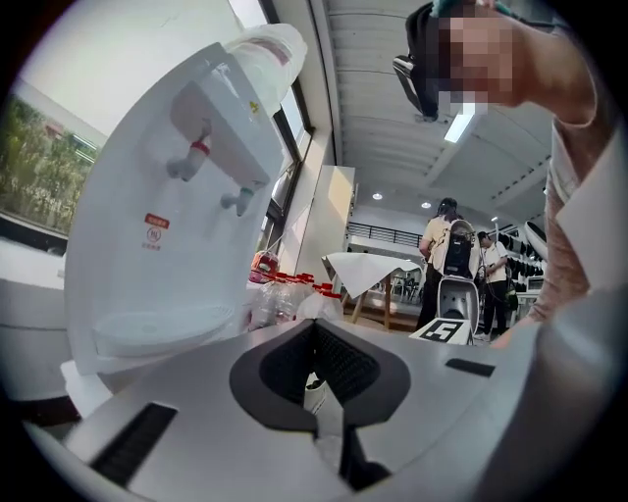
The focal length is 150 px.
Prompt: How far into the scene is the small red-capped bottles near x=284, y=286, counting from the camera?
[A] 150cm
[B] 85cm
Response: [B]

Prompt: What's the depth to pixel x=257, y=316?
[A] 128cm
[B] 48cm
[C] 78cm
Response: [C]

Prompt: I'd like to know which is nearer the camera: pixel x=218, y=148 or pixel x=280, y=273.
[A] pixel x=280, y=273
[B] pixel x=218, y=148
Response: [B]

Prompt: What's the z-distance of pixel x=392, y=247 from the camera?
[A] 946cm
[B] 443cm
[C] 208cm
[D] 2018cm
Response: [B]

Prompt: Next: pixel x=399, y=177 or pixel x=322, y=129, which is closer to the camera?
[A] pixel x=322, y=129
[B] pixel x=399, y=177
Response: [A]

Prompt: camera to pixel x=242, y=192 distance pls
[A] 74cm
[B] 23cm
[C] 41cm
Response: [B]

